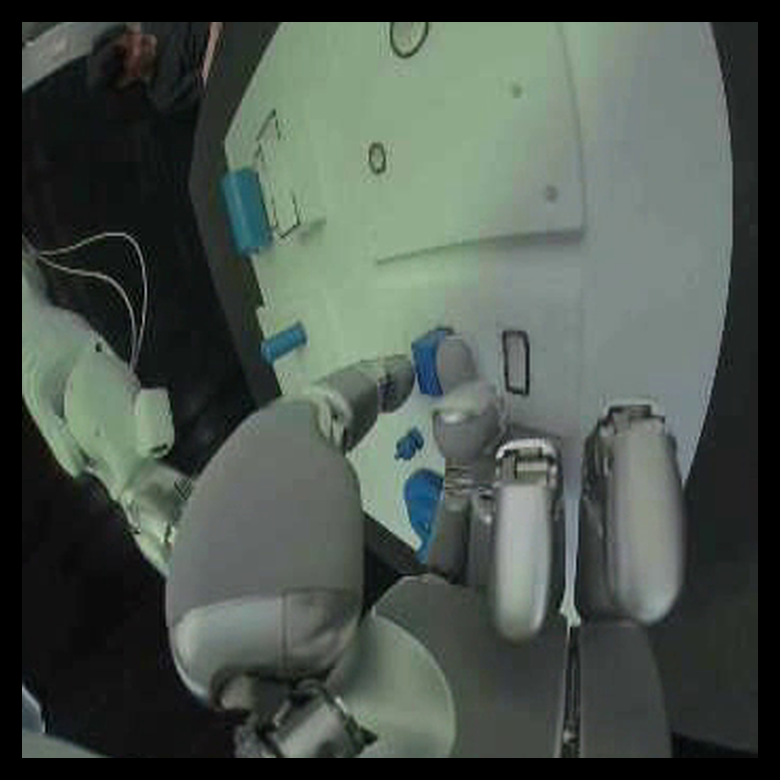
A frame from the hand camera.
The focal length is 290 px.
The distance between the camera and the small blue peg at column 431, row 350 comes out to 5.0 inches.
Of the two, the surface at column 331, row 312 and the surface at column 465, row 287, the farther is the surface at column 331, row 312.
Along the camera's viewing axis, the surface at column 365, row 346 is 7.6 inches out.
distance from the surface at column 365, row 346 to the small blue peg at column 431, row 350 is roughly 3.0 inches
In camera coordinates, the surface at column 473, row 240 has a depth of 4.2 inches.
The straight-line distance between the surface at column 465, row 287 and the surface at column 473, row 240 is 0.7 inches.
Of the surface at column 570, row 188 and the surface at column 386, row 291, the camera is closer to the surface at column 570, row 188.
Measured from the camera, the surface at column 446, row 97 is 3.5 inches away.
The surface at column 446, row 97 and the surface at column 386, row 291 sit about 3.5 inches from each other.
